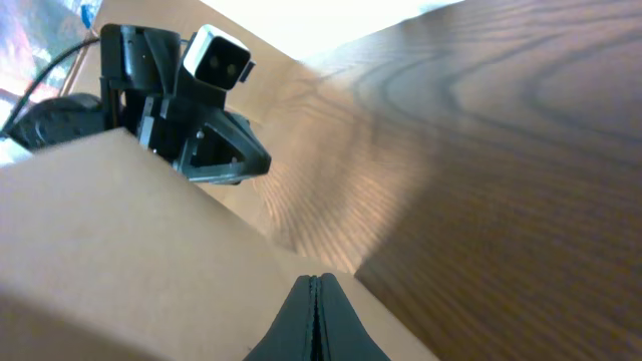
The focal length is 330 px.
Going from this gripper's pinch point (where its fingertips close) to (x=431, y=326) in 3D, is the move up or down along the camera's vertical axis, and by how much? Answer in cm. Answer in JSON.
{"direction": "down", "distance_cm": 6.4}

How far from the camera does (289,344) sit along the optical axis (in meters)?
0.061

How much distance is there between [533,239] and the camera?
0.184 m

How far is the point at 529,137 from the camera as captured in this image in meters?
0.211

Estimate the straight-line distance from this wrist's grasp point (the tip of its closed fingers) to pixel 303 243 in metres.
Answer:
0.336

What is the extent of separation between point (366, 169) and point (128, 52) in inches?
10.29

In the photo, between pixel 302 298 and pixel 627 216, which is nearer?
pixel 302 298

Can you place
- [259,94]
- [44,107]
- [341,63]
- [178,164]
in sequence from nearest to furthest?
[178,164] < [44,107] < [341,63] < [259,94]

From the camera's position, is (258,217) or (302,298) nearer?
(302,298)

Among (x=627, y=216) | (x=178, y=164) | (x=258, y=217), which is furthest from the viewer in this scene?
(x=258, y=217)

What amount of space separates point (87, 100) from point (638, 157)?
416 mm

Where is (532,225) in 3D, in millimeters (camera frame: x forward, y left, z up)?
(187, -124, -27)

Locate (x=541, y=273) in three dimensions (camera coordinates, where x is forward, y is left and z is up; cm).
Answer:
(17.3, -12.0, -5.1)

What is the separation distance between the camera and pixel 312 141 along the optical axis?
21.39 inches

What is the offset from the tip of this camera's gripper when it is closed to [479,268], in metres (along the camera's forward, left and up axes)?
(0.109, -0.102, -0.021)

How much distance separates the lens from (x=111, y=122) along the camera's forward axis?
312 millimetres

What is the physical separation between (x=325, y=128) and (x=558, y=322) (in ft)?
1.323

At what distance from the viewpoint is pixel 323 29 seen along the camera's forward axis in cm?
61.7

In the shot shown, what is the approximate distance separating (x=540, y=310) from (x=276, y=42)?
2.828 ft

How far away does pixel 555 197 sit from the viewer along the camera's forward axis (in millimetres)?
183

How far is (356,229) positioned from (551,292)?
18.8cm

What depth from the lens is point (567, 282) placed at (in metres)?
0.162

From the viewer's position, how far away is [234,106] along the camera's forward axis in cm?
94.7

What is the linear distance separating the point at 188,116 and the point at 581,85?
27.6 cm

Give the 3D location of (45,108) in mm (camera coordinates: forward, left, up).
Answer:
(294, 249, 64)

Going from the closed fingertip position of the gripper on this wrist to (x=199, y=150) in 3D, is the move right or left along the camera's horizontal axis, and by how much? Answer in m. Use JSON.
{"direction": "left", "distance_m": 0.098}

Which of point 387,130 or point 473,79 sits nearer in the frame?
point 473,79
